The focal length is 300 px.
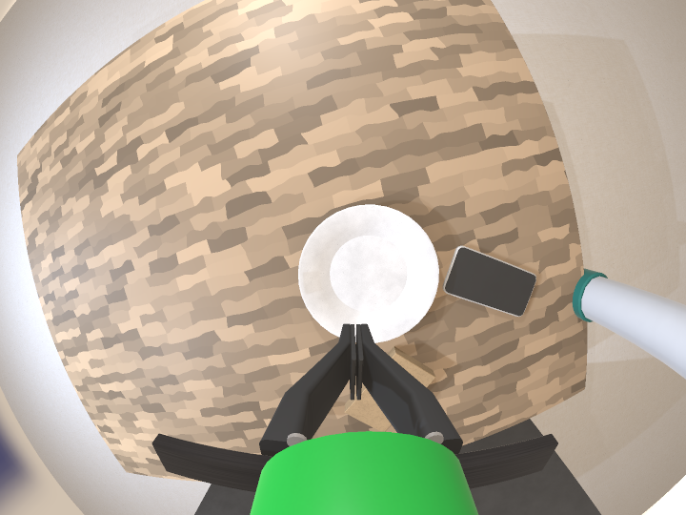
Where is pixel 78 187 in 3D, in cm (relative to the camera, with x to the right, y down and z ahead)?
(-54.3, -14.4, 43.0)

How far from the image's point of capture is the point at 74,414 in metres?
1.424

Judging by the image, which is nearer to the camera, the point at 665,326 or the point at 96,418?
the point at 665,326

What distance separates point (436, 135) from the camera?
0.389 m

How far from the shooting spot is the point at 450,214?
1.321 feet

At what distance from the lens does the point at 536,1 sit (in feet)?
3.003

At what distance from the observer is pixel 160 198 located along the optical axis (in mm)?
423

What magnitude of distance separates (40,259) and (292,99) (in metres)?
0.711

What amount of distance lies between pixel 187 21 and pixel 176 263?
0.453 m

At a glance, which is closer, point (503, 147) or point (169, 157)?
point (503, 147)

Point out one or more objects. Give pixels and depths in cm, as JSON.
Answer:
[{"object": "phone", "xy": [489, 281], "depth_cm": 40.4}, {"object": "plate", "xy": [369, 272], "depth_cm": 41.6}]

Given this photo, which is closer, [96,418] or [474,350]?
[474,350]

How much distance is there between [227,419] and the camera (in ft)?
1.542

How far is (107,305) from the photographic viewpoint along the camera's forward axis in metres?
0.457

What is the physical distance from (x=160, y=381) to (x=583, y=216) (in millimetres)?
1645

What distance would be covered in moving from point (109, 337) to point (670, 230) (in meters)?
2.564

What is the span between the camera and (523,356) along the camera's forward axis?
424 millimetres

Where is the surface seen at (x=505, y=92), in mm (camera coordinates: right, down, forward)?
(256, -260, 371)
